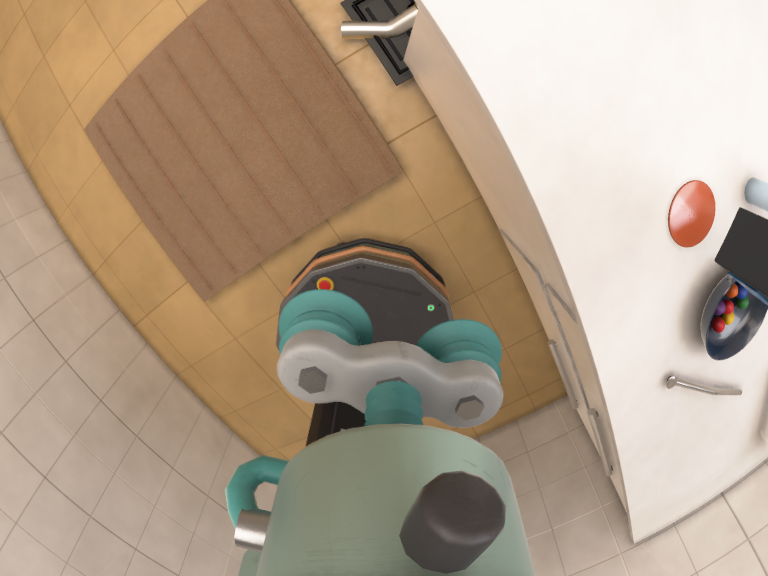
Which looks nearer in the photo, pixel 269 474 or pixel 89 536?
pixel 269 474

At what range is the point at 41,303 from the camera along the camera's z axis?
1032mm

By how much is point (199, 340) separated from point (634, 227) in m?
1.543

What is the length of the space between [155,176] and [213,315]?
582 mm

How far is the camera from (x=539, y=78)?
13.87 inches

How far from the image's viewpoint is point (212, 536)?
1230 millimetres

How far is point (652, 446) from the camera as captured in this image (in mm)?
623

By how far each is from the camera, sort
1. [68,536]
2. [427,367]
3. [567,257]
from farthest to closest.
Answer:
[68,536]
[567,257]
[427,367]

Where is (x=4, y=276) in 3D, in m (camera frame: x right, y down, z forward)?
(-1.384, -0.042, 0.901)

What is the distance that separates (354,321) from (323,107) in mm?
1096

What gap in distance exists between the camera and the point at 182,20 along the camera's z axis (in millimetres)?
923

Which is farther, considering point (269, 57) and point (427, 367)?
point (269, 57)

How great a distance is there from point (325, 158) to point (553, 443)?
55.63 inches

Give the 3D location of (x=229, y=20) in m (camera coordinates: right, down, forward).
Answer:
(-0.481, -0.832, 0.917)

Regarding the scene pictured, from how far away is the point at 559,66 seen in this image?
0.344 meters

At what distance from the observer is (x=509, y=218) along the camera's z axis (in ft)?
2.904

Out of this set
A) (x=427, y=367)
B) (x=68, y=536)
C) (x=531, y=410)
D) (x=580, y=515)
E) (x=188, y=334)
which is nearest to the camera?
(x=427, y=367)

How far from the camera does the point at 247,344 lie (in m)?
1.463

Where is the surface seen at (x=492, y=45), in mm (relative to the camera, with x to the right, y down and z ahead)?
(116, -258, 339)

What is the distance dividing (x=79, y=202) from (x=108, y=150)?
0.303m

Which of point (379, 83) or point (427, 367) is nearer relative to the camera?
point (427, 367)

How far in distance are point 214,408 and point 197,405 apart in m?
0.088

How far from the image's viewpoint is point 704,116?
1.144 feet
